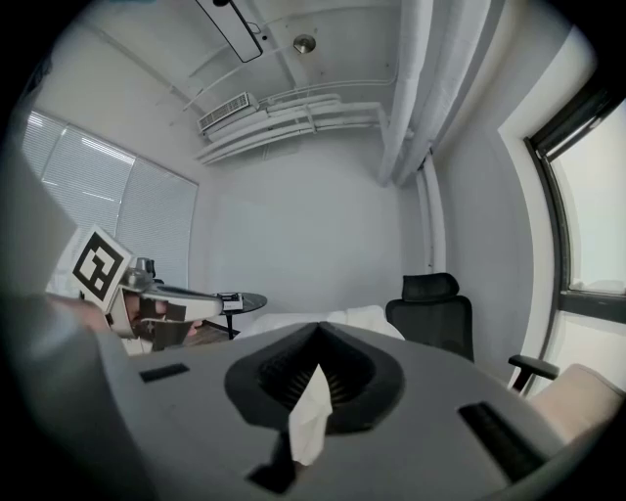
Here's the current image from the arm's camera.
If you measured straight from the chair @ (435, 314) to the spot at (178, 226) with a ruler, what would you get (m)? Answer: 3.14 m
the depth at the chair @ (435, 314) (m)? Answer: 0.65 m
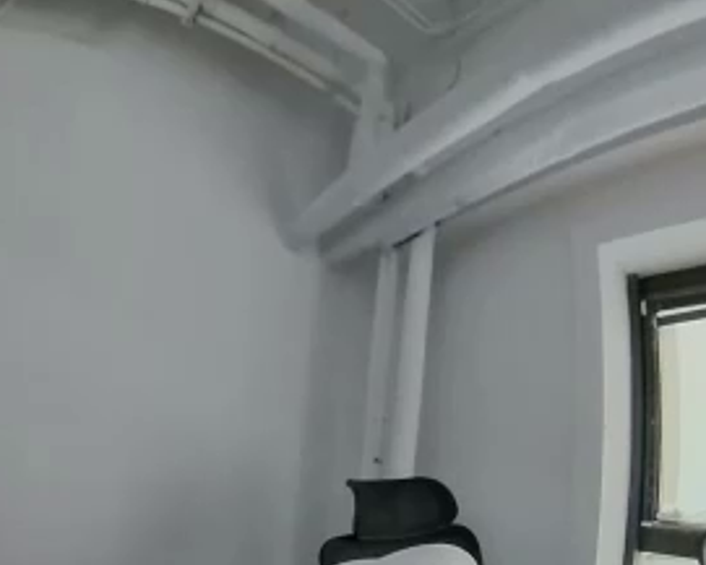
If you measured straight from the chair @ (399, 516) to the spot at (246, 511) with a ruler, what would you get (m)? Answer: 0.83 m
the depth at the chair @ (399, 516) (m)? Answer: 0.88 m
